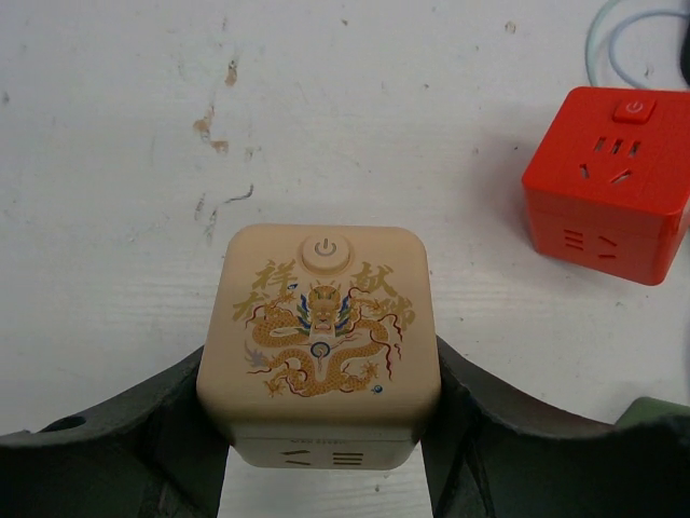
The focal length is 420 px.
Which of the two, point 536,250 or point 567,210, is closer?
point 567,210

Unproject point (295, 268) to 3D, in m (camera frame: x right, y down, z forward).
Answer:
(-0.014, 0.001, 0.106)

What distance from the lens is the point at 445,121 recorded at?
0.226m

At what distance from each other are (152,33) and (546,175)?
203mm

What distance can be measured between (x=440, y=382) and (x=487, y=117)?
0.180m

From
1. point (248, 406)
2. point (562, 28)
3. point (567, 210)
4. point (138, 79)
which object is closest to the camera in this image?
point (248, 406)

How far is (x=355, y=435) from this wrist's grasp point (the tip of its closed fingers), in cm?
5.3

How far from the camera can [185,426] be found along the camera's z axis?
93 mm

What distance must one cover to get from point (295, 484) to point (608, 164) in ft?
0.619

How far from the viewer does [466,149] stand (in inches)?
8.87

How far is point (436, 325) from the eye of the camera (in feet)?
0.683

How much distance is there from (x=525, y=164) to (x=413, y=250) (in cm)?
15.0

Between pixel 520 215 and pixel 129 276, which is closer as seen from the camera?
pixel 129 276

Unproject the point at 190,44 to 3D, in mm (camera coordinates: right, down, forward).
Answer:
(-83, -112, 214)

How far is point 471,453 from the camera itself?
8.3 centimetres

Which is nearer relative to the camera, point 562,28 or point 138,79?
point 138,79

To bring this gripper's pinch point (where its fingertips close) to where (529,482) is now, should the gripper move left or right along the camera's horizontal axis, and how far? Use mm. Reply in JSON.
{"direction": "right", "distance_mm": 33}

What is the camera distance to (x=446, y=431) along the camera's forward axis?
0.330 ft

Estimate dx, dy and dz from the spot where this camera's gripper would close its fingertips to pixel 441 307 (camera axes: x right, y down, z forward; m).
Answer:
(0.053, -0.002, 0.062)

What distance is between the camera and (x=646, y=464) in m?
0.040

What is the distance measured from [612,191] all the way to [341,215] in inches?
4.60

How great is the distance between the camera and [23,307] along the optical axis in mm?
185

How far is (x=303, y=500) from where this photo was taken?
7.38 inches

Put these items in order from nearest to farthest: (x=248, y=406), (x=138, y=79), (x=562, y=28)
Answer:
(x=248, y=406), (x=138, y=79), (x=562, y=28)

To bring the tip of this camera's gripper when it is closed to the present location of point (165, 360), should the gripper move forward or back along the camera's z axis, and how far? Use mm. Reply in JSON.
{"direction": "forward", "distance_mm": 41}

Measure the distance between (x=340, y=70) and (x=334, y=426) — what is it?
190mm

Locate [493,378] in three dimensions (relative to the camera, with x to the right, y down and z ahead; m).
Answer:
(0.033, 0.027, 0.097)
